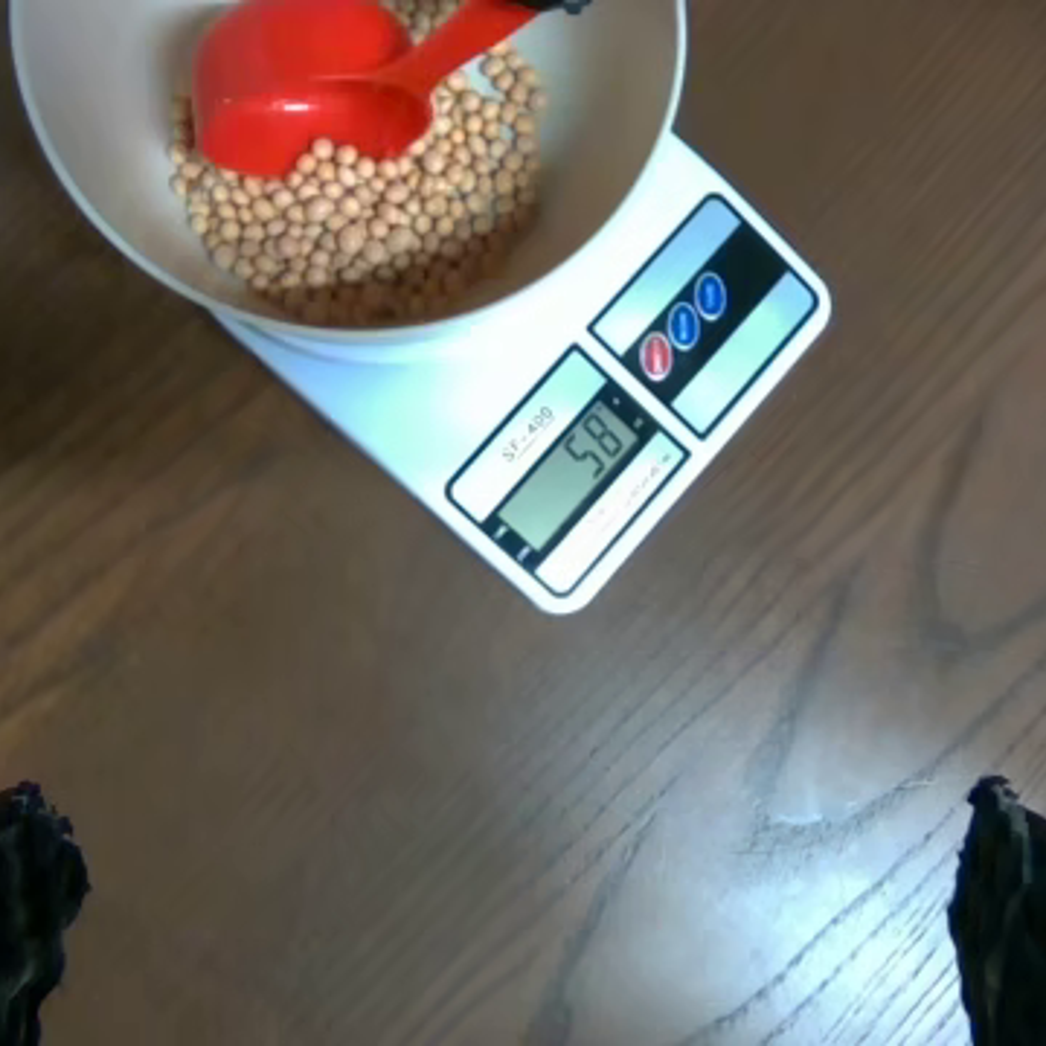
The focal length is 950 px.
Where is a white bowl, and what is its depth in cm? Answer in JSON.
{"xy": [100, 47], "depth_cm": 25.1}
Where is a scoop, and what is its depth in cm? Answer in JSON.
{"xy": [315, 71], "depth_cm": 23.5}
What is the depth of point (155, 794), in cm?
31.3
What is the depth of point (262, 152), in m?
0.264
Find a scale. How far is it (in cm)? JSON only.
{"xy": [547, 431], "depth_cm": 31.4}
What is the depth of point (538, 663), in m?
0.328
